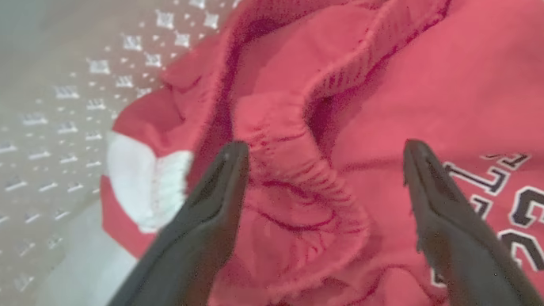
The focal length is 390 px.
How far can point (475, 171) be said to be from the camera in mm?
130

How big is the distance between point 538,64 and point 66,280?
190mm

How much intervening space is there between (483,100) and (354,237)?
62mm

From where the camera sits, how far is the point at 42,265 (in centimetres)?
16.1

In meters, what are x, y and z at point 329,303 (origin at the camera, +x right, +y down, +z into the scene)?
(0.020, 0.052, 0.139)

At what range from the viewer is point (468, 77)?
11.3cm

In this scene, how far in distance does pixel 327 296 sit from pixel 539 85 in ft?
0.34

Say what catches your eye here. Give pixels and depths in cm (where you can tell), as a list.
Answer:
- clothing (506,93): 11.7 cm
- gathered red elastic waistband (299,150)

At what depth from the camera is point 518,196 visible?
13.1 cm

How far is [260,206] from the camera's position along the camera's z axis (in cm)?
13.0

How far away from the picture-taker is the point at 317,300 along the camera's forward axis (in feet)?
0.46

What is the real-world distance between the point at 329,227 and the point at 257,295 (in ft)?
0.10

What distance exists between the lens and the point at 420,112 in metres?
0.12

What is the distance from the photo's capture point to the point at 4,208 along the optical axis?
13.7 cm

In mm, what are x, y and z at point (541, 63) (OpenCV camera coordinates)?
(89, -29, 113)
